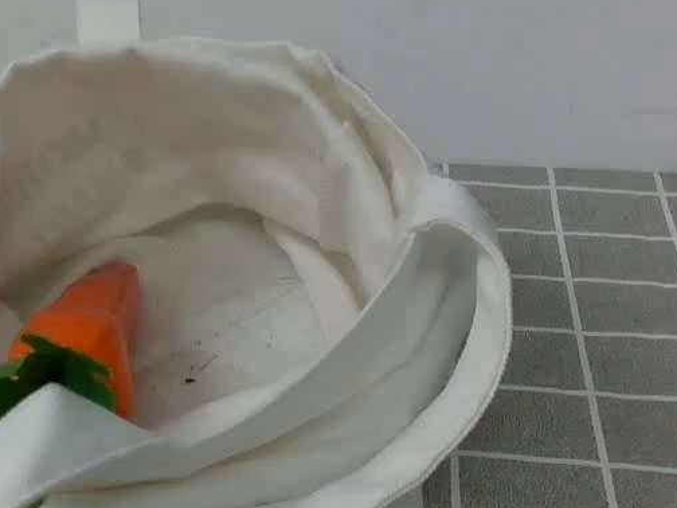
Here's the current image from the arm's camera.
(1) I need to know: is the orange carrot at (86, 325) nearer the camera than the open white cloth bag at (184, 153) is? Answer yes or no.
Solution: Yes
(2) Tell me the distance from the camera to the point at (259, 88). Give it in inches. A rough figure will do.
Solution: 16 inches
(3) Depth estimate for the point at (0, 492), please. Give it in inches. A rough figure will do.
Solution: 10 inches
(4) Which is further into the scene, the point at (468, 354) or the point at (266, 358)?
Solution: The point at (266, 358)
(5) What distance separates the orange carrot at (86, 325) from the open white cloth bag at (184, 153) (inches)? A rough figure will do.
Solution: 5 inches
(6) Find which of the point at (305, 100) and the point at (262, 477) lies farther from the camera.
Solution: The point at (305, 100)
